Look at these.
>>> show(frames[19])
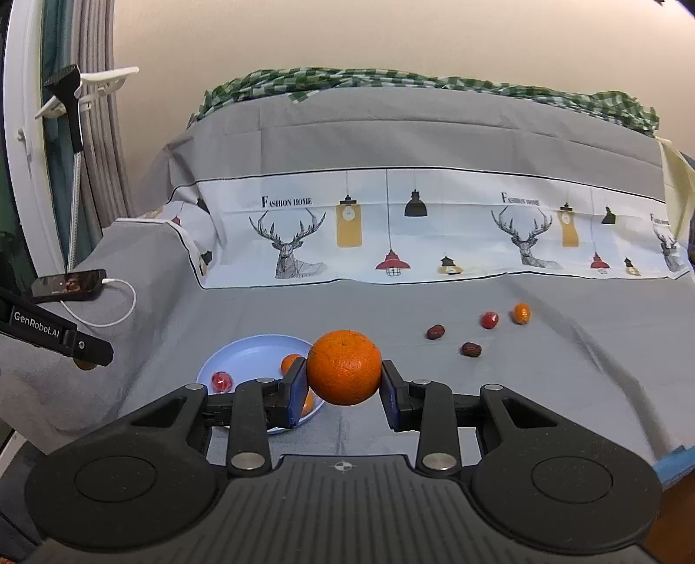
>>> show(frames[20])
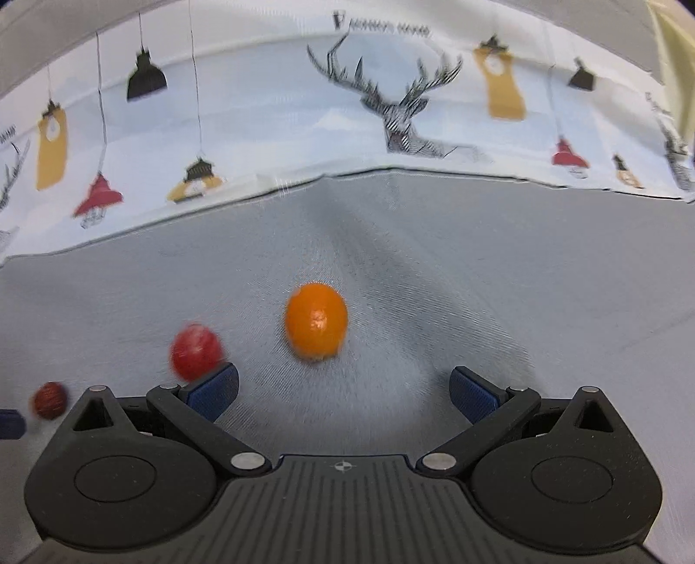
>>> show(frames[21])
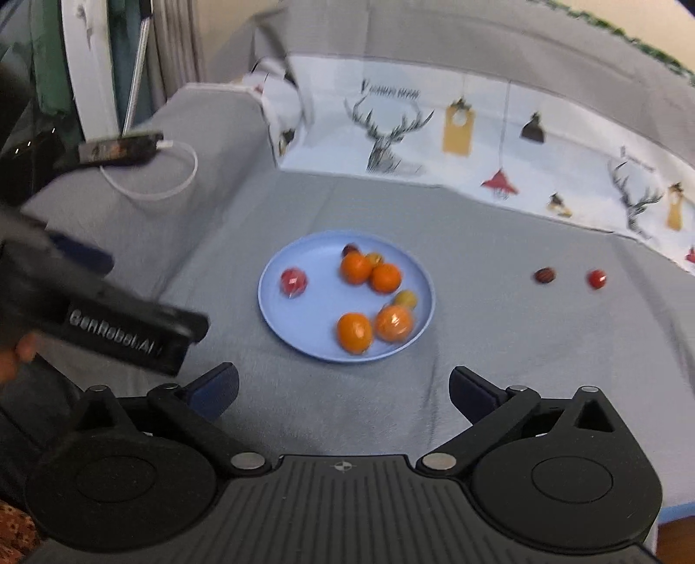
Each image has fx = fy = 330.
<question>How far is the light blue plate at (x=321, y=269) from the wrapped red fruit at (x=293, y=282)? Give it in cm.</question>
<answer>5.2 centimetres</answer>
